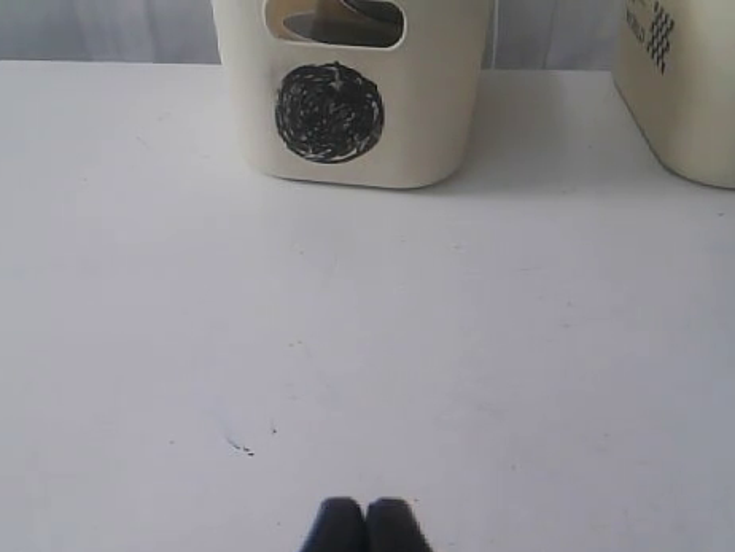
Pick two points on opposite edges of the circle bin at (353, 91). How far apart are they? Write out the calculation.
True size: about 14.8 cm
Opposite edges: (231, 93), (474, 93)
Size in pixels = 474 - 231 = 243 px
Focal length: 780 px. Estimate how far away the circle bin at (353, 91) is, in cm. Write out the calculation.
Distance from the camera = focal length * true size / size in pixels = 780 * 14.8 / 243 = 47.5 cm
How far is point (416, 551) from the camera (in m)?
0.099
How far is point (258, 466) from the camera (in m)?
0.320
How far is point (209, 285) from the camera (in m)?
0.422
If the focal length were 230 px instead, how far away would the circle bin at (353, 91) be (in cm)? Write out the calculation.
Distance from the camera = focal length * true size / size in pixels = 230 * 14.8 / 243 = 14.0 cm
